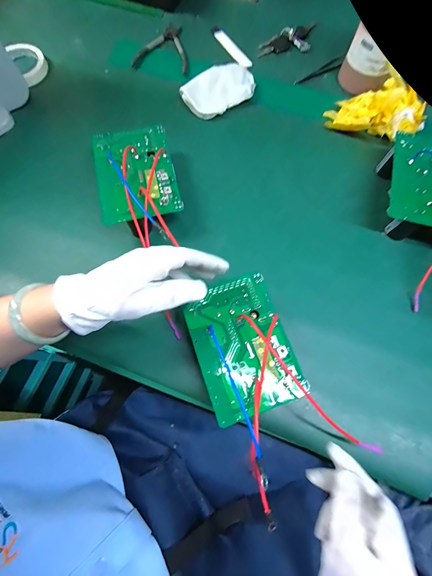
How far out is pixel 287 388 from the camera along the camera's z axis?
31.3cm

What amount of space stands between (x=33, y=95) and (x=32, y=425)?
22.58 inches

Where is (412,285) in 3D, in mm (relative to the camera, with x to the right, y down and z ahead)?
(292, -3, 407)

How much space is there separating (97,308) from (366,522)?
0.29 metres

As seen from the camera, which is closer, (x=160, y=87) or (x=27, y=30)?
(x=160, y=87)

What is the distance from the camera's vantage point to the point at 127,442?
15.38 inches

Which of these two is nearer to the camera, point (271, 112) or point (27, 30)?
point (271, 112)

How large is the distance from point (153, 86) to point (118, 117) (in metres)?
0.10

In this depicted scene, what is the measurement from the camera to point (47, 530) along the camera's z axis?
0.723ft

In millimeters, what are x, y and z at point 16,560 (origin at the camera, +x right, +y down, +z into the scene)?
(-143, 195, 196)

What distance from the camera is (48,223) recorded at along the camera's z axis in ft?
1.50

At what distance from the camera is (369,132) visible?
0.49 m

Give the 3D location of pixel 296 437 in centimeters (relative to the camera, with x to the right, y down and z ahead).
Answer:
(10.3, 19.2, 35.2)

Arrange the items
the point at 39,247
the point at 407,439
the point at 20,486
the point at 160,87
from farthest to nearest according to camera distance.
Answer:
1. the point at 160,87
2. the point at 39,247
3. the point at 407,439
4. the point at 20,486

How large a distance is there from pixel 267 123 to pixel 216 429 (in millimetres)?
529

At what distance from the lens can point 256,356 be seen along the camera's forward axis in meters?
0.32

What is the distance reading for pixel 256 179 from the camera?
0.47 metres

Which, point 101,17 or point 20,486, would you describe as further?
point 101,17

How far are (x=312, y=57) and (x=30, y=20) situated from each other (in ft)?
1.96

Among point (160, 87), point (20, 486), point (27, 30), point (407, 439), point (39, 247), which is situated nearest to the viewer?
point (20, 486)

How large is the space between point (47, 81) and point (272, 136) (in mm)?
440

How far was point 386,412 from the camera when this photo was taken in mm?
359

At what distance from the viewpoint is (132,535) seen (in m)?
0.27
